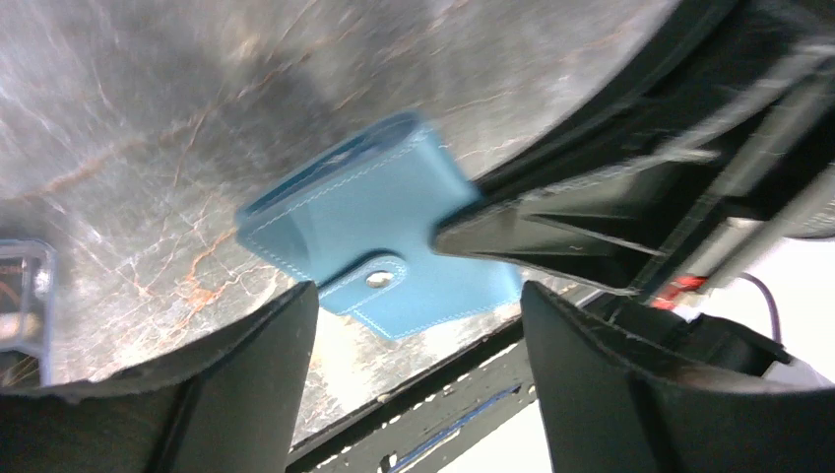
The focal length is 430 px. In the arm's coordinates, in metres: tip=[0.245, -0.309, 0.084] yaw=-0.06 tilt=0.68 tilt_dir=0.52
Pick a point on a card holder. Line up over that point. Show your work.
Card holder: pixel (340, 226)
Where the gripper would land: (390, 264)
Gap right in the picture ≈ -0.016 m
Gap up in the picture ≈ 0.020 m
Picture right, in the arm's axes = (cos(yaw), sin(yaw)) = (cos(-0.06), sin(-0.06)) = (0.998, -0.060)
Picture up, in the arm's axes = (-sin(yaw), cos(yaw)) = (0.060, 0.998)
Move = gap right × picture right + gap up × picture up = -0.016 × (0.998, -0.060) + 0.020 × (0.060, 0.998) = (-0.015, 0.021) m
New position = tip + move = (0.245, -0.309) + (-0.015, 0.021) = (0.230, -0.288) m
Length of the move = √((-0.015)² + 0.021²) = 0.026 m
Lined up to begin with (within 0.02 m)? 0.026 ≥ 0.02, so no
